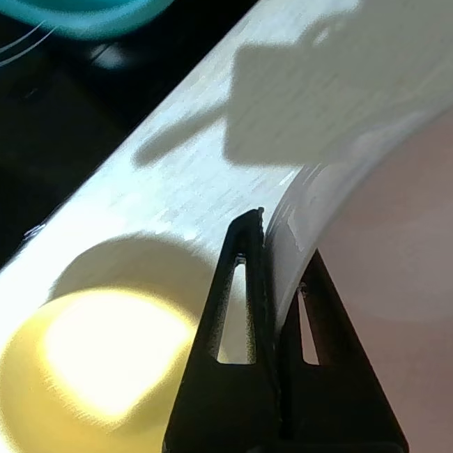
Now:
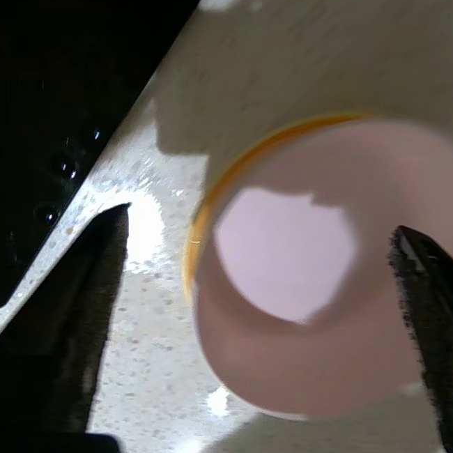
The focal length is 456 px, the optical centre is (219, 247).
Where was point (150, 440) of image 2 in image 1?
out of view
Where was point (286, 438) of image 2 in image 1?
out of view
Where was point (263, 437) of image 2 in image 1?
out of view
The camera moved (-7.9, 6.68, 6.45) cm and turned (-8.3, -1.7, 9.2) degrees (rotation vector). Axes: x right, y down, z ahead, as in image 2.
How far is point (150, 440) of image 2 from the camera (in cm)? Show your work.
Match in image 1: out of view, so can't triangulate
Depth ≈ 26.8 cm
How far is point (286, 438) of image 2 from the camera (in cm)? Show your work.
Match in image 1: out of view, so can't triangulate
Depth ≈ 27.9 cm
